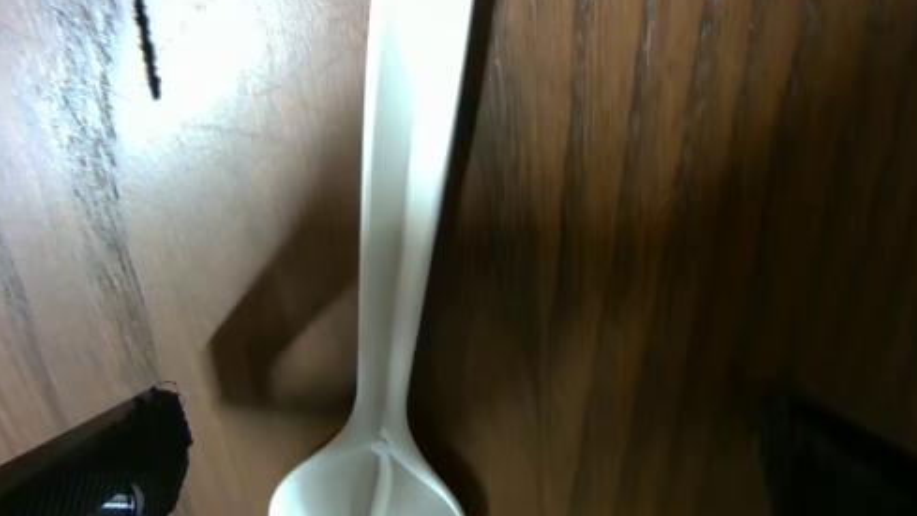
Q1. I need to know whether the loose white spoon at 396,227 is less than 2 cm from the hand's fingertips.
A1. no

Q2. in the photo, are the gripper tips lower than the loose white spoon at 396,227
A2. yes

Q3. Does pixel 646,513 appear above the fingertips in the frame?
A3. no

